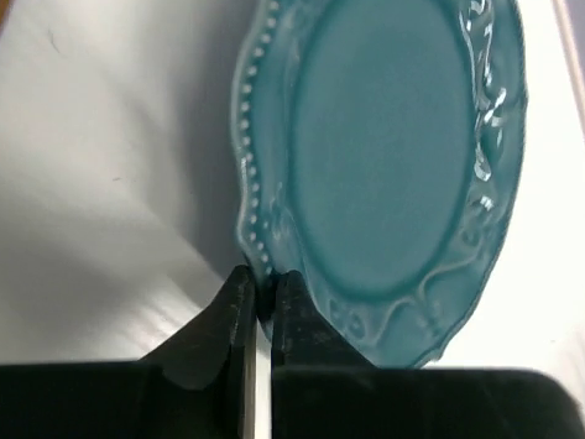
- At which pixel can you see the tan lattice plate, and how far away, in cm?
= No tan lattice plate in view.
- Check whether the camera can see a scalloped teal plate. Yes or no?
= Yes.
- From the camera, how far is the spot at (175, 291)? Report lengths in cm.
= 15.5
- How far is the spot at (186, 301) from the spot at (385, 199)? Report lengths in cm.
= 9.3
